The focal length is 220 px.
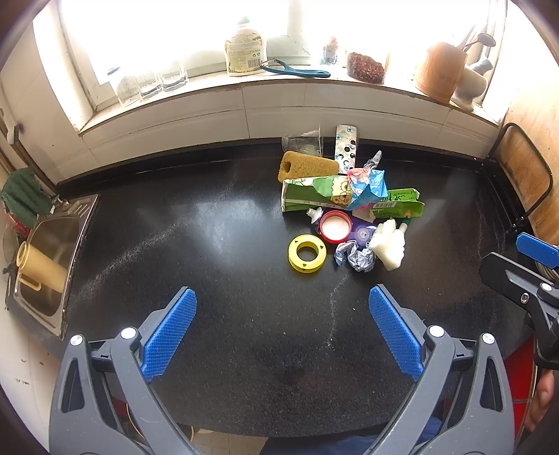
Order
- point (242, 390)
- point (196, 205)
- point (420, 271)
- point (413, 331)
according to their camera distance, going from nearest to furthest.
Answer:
point (413, 331), point (242, 390), point (420, 271), point (196, 205)

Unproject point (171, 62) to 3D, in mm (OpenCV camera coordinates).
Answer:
(-219, -334, 297)

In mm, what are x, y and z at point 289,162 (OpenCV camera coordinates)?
(17, -114, 367)

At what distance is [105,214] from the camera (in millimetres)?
387

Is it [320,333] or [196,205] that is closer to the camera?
[320,333]

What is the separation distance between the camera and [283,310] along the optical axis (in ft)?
0.922

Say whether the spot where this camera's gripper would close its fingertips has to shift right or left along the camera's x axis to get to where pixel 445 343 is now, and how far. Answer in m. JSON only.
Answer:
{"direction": "right", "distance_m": 0.060}

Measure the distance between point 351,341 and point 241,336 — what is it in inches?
5.90

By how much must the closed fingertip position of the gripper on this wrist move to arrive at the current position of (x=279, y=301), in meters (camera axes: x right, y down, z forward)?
(0.000, 0.068, 0.157)

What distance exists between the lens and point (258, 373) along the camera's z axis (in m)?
0.236

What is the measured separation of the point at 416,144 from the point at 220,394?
60.8 cm

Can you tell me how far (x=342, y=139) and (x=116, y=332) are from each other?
547mm

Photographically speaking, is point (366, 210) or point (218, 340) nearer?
point (218, 340)

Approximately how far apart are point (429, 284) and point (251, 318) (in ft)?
0.947

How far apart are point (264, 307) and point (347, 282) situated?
0.410 ft

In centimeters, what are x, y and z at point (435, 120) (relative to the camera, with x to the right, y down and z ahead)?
(34.2, -23.3, 33.4)

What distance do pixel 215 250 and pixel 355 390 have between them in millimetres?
298

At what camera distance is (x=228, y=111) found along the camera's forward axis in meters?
0.352

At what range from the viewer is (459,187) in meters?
0.388

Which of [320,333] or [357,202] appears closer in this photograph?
[320,333]

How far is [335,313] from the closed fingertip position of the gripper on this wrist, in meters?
0.185

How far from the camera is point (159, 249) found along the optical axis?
33.6 centimetres

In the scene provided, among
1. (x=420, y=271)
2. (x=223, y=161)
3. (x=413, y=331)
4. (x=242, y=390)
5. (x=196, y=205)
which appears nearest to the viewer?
(x=413, y=331)

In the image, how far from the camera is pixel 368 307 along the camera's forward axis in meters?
0.275

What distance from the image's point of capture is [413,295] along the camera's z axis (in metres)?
0.277

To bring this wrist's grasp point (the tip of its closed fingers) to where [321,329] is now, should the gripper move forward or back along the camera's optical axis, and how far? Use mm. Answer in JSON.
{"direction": "forward", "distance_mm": 134}

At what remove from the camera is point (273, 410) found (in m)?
0.207
